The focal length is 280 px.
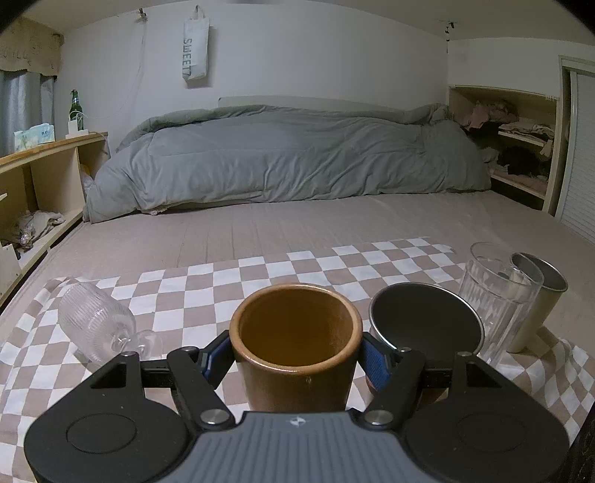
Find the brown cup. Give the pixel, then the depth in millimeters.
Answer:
(296, 344), 179 millimeters

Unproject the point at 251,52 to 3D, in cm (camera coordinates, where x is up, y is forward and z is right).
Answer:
(105.3, 101.5, -21.6)

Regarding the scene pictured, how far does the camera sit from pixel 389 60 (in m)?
1.174

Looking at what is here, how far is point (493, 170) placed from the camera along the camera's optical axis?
1.271 m

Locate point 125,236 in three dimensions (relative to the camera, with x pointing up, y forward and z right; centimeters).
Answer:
(10.5, 70.4, -50.4)

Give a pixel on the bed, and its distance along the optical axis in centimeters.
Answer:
(290,164), 98.3 centimeters

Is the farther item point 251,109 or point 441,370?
point 251,109

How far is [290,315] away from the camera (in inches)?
6.76

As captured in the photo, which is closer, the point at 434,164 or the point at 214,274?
the point at 214,274

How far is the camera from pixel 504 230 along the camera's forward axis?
2.613ft

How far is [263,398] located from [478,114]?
1865mm

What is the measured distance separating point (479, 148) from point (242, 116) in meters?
1.387

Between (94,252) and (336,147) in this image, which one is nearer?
(94,252)

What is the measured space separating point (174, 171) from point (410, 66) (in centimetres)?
145.2

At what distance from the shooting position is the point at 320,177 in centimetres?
102.0

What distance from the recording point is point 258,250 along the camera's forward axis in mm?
658

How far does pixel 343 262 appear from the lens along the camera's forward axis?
449 mm

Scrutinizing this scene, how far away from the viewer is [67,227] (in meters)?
0.698

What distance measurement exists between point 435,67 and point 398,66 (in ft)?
1.008
